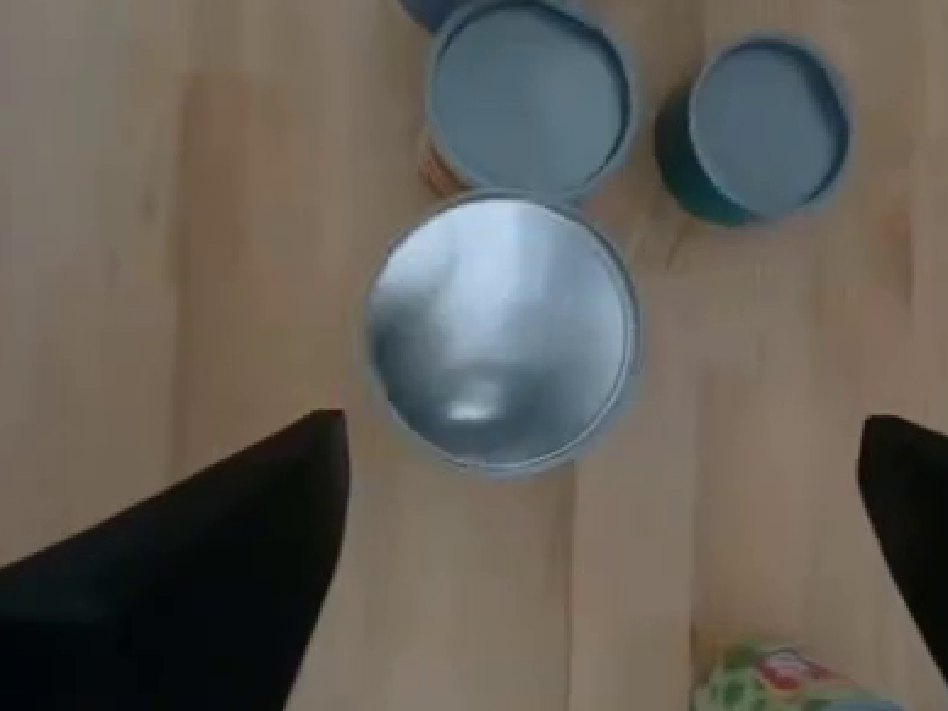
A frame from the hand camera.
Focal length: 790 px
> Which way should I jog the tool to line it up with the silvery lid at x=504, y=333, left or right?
left
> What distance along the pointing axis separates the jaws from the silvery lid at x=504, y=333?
8.2 cm
